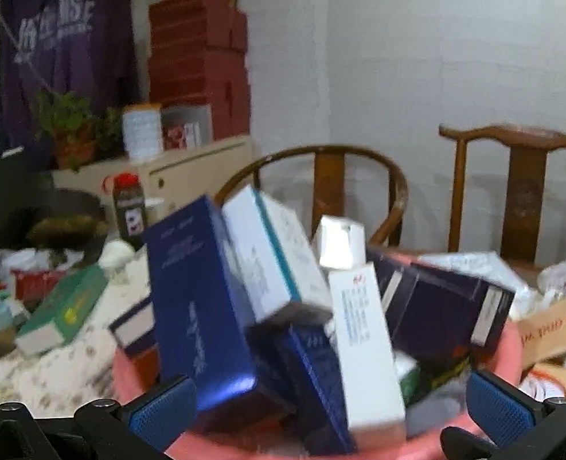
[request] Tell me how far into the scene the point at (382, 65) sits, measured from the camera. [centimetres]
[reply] 144.5cm
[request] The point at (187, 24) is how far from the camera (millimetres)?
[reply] 1355mm
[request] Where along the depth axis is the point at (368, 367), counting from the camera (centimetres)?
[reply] 22.2cm
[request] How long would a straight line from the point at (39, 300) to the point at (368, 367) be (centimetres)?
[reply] 57.2cm
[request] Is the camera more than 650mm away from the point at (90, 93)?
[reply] yes
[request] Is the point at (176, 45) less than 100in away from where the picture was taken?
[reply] yes
